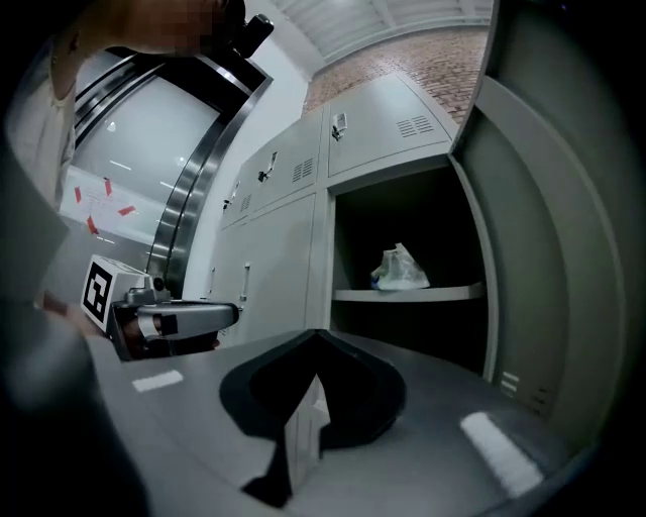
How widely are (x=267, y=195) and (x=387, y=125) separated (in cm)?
38.1

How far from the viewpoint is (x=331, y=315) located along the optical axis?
0.27 meters

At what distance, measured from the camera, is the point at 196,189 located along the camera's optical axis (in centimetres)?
56.5

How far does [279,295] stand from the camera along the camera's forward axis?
0.31 metres

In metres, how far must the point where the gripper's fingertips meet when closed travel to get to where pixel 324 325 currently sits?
0.16

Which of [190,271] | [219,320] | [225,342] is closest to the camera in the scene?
[219,320]

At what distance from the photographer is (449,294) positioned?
187 millimetres

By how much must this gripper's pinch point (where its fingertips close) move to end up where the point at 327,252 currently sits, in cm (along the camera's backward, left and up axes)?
(-17.1, -1.6, 5.9)

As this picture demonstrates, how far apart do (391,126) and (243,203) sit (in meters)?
0.55

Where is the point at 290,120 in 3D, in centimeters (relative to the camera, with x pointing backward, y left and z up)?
(-124.8, 33.4, 139.8)

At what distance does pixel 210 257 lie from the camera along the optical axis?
2.031 feet

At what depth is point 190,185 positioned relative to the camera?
2.245 feet

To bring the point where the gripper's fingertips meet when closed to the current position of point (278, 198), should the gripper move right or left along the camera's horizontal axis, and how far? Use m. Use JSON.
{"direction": "left", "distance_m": 0.120}

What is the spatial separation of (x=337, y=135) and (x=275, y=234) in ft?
1.00

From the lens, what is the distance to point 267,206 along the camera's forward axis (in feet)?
1.41

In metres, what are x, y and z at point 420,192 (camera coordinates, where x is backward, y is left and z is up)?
(-0.279, -0.209, 0.136)

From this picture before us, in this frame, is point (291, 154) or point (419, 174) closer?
point (419, 174)

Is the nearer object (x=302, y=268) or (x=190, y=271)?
(x=302, y=268)

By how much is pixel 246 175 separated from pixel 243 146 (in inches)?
15.58

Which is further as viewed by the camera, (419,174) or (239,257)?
(239,257)

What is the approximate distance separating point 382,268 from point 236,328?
41.3 cm

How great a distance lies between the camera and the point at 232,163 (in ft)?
2.42

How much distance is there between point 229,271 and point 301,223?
32.6 centimetres

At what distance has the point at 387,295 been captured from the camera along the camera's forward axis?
0.24 metres

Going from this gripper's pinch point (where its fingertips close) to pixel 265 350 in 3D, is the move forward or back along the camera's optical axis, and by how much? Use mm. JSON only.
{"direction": "back", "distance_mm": 39}

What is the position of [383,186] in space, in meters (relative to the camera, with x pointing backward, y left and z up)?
(-0.279, -0.122, 0.141)

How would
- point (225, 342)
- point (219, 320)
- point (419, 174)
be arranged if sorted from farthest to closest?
point (225, 342), point (419, 174), point (219, 320)
